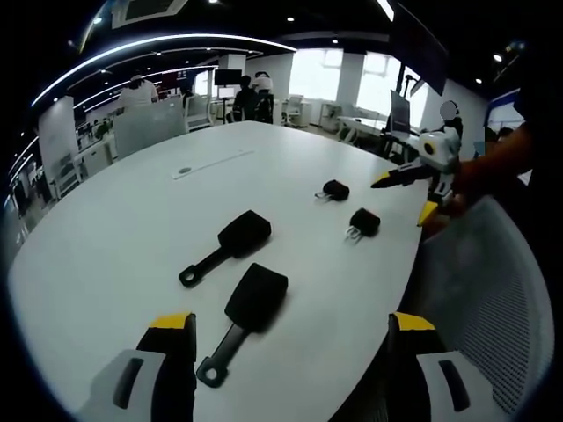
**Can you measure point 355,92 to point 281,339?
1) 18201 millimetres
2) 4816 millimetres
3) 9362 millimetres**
2

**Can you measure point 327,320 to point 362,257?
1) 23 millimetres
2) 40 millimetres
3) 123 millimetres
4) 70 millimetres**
3

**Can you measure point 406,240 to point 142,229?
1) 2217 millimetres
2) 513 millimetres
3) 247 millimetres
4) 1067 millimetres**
2

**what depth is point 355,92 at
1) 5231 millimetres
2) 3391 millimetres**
2

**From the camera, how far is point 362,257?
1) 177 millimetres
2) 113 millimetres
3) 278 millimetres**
3

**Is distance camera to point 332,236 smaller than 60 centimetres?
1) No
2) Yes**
2

